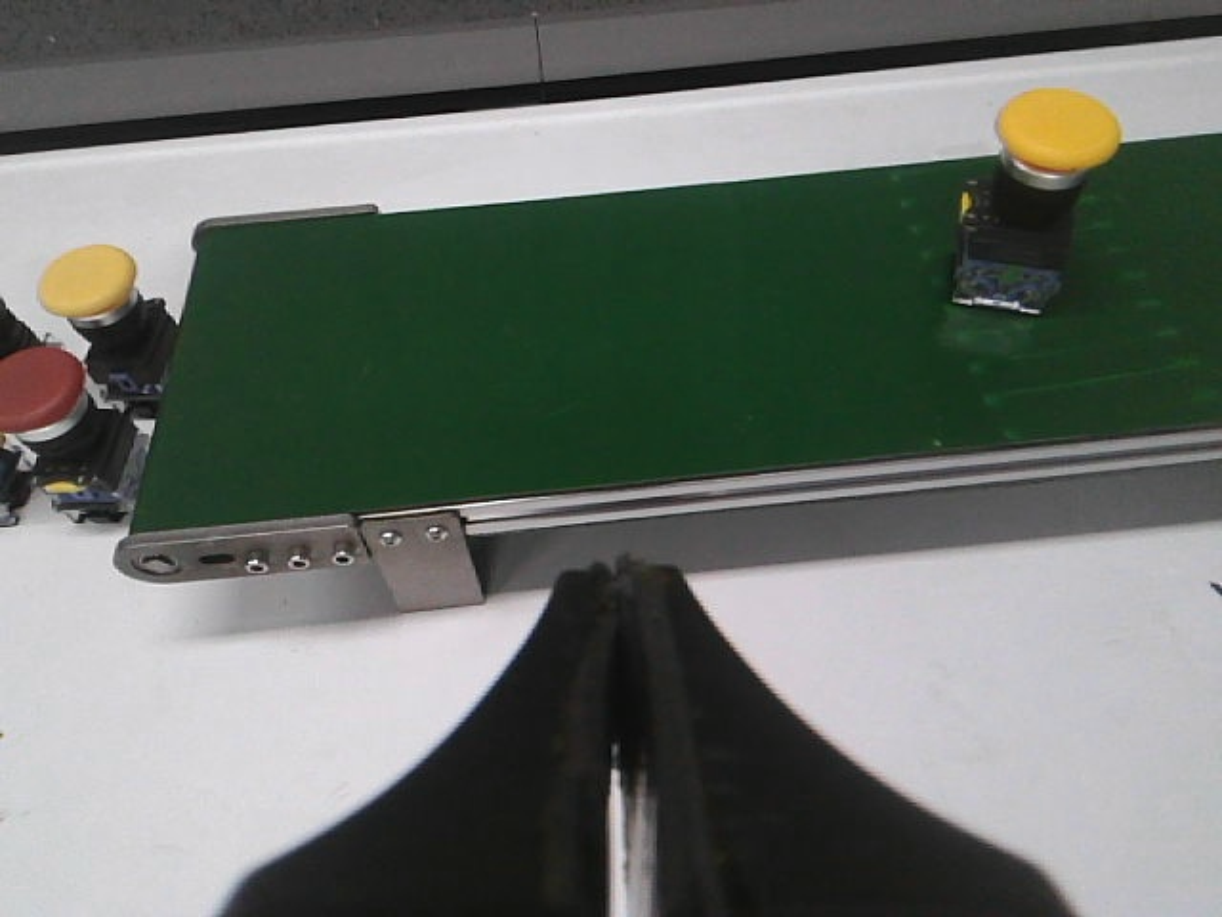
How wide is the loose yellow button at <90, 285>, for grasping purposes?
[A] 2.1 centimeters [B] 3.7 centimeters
[B] 3.7 centimeters

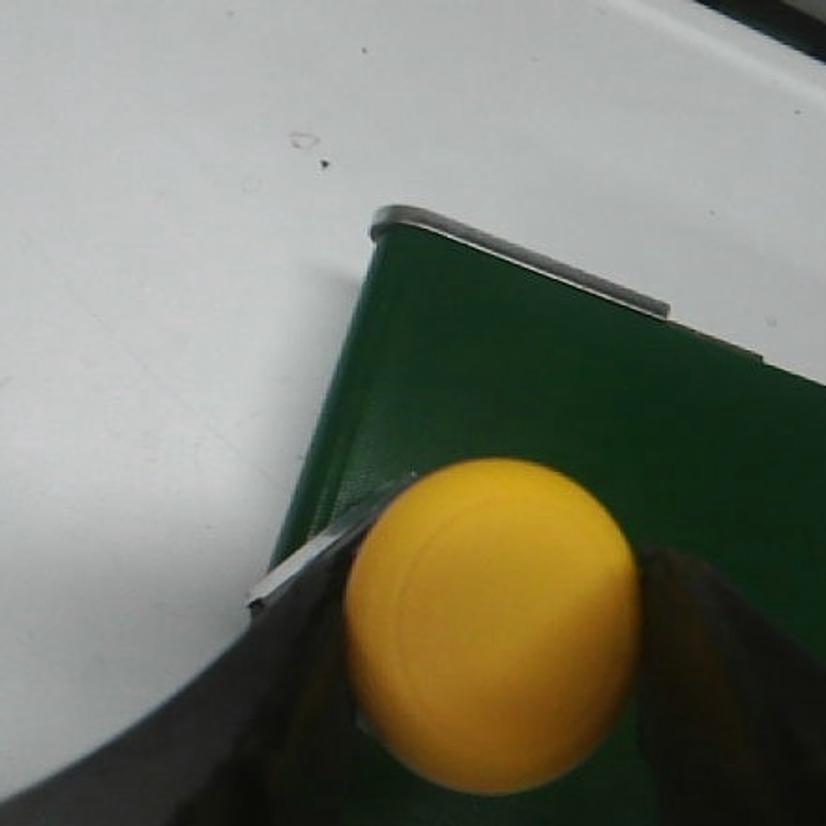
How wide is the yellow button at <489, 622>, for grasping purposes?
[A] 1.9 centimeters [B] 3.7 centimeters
[B] 3.7 centimeters

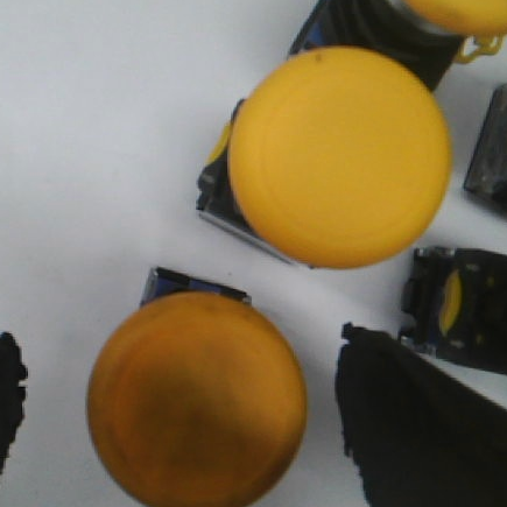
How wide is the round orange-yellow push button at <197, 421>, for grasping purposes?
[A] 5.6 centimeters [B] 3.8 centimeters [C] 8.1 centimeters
[B] 3.8 centimeters

